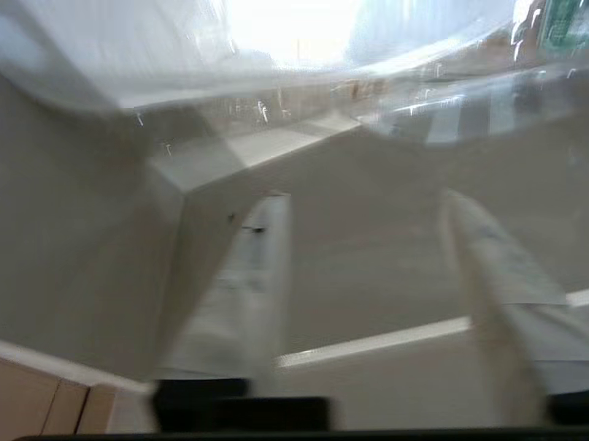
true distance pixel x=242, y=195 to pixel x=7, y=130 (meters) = 0.141
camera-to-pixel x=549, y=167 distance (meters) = 0.205
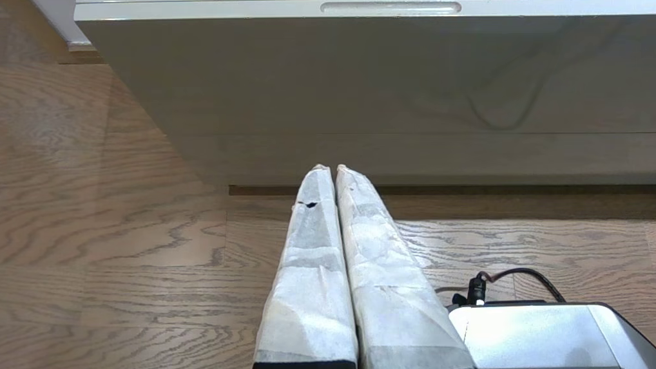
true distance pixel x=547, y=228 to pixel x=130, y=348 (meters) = 0.948
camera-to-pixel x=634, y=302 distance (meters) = 0.925
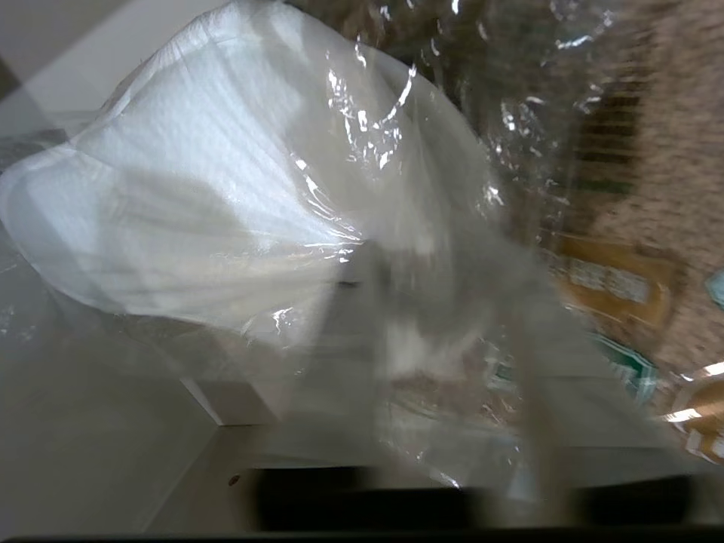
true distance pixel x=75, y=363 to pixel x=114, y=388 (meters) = 0.027
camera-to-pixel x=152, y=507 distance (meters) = 0.304
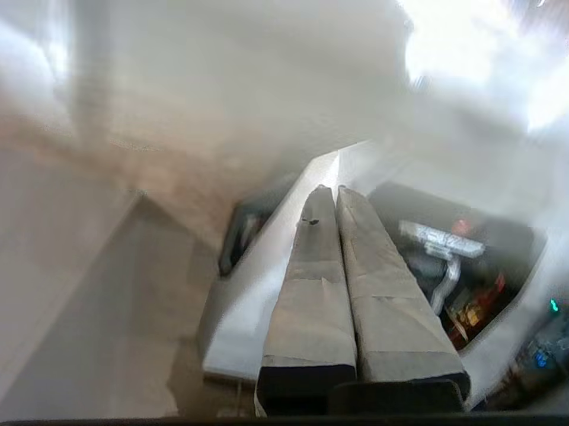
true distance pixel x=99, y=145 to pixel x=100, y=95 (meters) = 0.107
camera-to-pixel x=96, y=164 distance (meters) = 0.812
